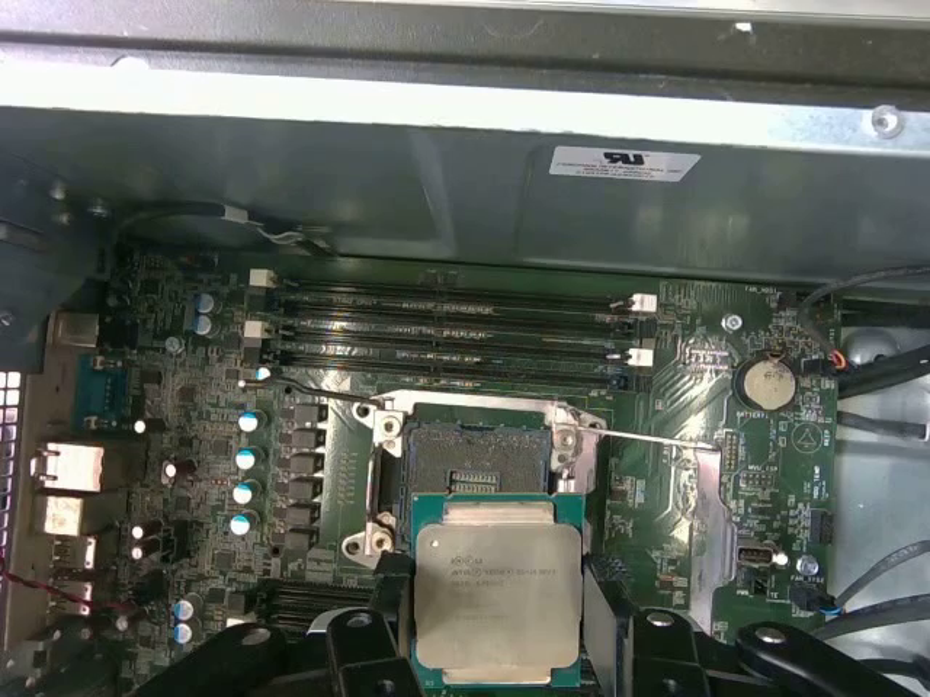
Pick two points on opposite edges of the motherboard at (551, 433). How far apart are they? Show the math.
True span ≈ 28.7 cm
Edges: (145, 467), (834, 411)
Apparent span = √((834 - 145)² + (467 - 411)²) = 691 px
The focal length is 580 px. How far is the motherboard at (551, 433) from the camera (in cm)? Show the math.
Distance from the camera = focal length × true span / apparent span = 580 × 28.7 / 691 = 24.1 cm
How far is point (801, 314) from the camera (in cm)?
22.0
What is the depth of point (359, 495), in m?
0.237
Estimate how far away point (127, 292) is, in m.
0.245
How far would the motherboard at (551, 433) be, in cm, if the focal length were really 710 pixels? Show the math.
Distance from the camera = focal length × true span / apparent span = 710 × 28.7 / 691 = 29.5 cm
